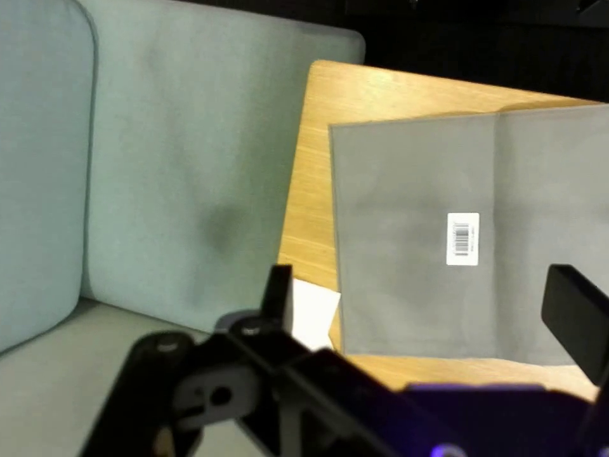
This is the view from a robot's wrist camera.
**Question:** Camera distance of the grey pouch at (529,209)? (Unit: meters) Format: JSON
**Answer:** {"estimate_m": 0.468}

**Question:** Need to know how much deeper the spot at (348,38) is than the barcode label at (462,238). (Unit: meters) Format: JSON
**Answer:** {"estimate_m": 0.306}

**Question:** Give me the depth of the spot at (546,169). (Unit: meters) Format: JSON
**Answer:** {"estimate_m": 0.458}

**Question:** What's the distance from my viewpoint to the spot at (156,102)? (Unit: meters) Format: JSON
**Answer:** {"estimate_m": 0.864}

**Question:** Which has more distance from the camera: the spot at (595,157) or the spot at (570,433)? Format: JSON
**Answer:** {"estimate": "spot at (595,157)"}

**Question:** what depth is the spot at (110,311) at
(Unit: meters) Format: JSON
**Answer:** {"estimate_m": 1.021}

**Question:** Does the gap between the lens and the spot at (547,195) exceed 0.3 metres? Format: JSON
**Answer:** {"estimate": true}

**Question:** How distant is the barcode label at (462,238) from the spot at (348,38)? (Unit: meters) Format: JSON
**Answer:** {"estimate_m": 0.464}

